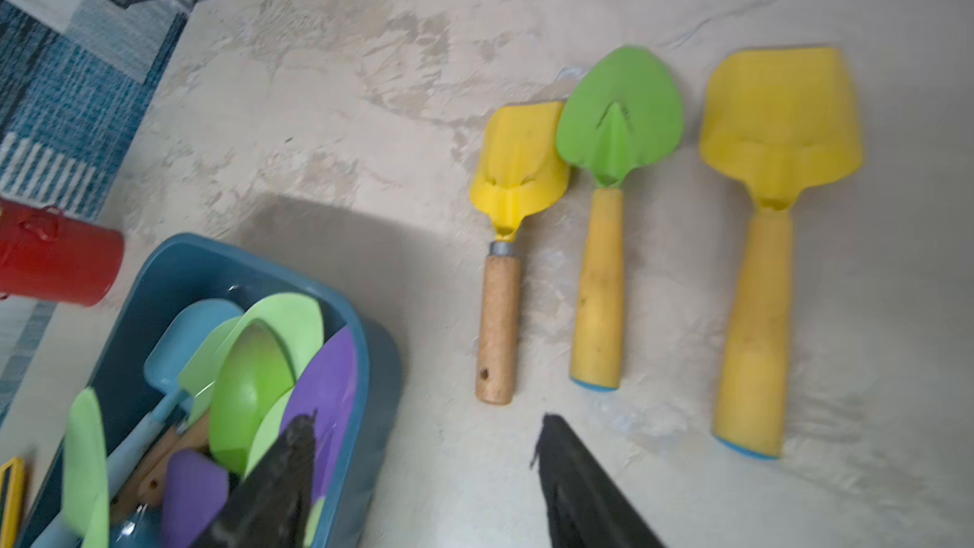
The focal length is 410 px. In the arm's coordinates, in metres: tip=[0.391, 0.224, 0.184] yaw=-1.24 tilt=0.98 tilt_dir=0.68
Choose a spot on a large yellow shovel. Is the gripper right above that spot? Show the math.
Large yellow shovel: at (777, 123)
Spot straight below the gripper: (563, 430)
Offset right in the image ≈ 0.128 m
Offset up in the image ≈ 0.132 m
Image right, in the arm's axes = (cos(yaw), sin(yaw)) = (cos(-1.24), sin(-1.24)) = (0.325, -0.946)
Image up, in the arm's axes = (-sin(yaw), cos(yaw)) = (0.946, 0.325)
Move = offset right × image right + offset up × image up = 0.128 × (0.325, -0.946) + 0.132 × (0.946, 0.325) = (0.166, -0.078) m
Goal = tip + move = (0.391, 0.224) + (0.166, -0.078) = (0.557, 0.146) m
Length of the move = √(0.166² + (-0.078)²) = 0.183 m
Lined up (within 0.02 m)? 0.183 ≥ 0.02, so no
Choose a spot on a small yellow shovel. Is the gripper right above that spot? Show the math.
Small yellow shovel: at (500, 294)
Spot straight below the gripper: (563, 430)
Offset right in the image ≈ -0.022 m
Offset up in the image ≈ 0.068 m
Image right, in the arm's axes = (cos(yaw), sin(yaw)) = (cos(-1.24), sin(-1.24)) = (0.325, -0.946)
Image up, in the arm's axes = (-sin(yaw), cos(yaw)) = (0.946, 0.325)
Move = offset right × image right + offset up × image up = -0.022 × (0.325, -0.946) + 0.068 × (0.946, 0.325) = (0.057, 0.043) m
Goal = tip + move = (0.391, 0.224) + (0.057, 0.043) = (0.448, 0.267) m
Length of the move = √(0.057² + 0.043²) = 0.071 m
Lined up (within 0.02 m)? 0.071 ≥ 0.02, so no
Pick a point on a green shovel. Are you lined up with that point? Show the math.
Green shovel: at (617, 117)
Spot straight below the gripper: (563, 430)
Offset right in the image ≈ 0.057 m
Offset up in the image ≈ 0.158 m
Image right, in the arm's axes = (cos(yaw), sin(yaw)) = (cos(-1.24), sin(-1.24)) = (0.325, -0.946)
Image up, in the arm's axes = (-sin(yaw), cos(yaw)) = (0.946, 0.325)
Move = offset right × image right + offset up × image up = 0.057 × (0.325, -0.946) + 0.158 × (0.946, 0.325) = (0.168, -0.003) m
Goal = tip + move = (0.391, 0.224) + (0.168, -0.003) = (0.559, 0.221) m
Length of the move = √(0.168² + (-0.003)²) = 0.168 m
Lined up (within 0.02 m)? 0.168 ≥ 0.02, so no
